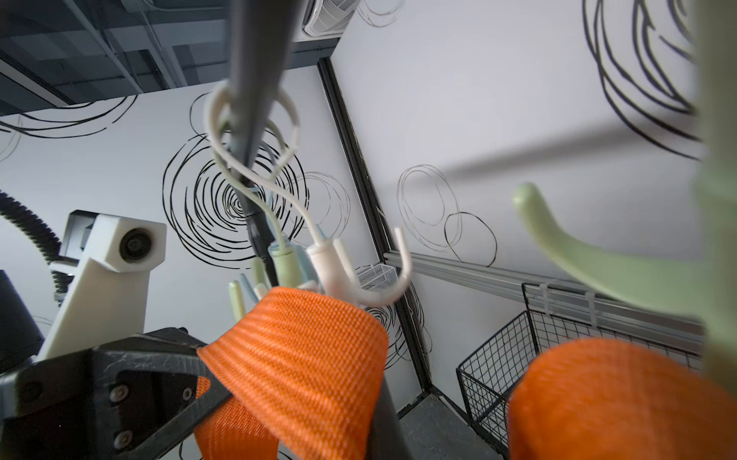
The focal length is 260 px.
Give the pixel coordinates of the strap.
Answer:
(303, 350)

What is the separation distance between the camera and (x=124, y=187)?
52.8 centimetres

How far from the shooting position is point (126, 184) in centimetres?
52.9

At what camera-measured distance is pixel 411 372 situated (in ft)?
2.720

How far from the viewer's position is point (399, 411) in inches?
31.79

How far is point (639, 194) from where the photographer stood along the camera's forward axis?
0.260 metres

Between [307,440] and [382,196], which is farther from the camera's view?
[382,196]

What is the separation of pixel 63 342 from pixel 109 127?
0.562 metres

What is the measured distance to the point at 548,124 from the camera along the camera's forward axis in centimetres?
30.5

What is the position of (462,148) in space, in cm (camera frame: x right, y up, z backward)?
(16.7, 12.4, -42.4)

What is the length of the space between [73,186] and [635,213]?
875mm

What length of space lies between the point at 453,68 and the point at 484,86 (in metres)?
0.058

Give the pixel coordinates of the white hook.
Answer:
(332, 272)

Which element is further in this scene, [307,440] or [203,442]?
[203,442]

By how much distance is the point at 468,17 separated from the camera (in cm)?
33.5

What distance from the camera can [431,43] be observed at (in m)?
0.397

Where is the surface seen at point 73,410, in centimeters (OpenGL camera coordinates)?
(-14.6, -8.6, -13.1)

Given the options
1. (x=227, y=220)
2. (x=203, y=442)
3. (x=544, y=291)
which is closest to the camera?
(x=203, y=442)

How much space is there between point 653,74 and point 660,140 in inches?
2.14
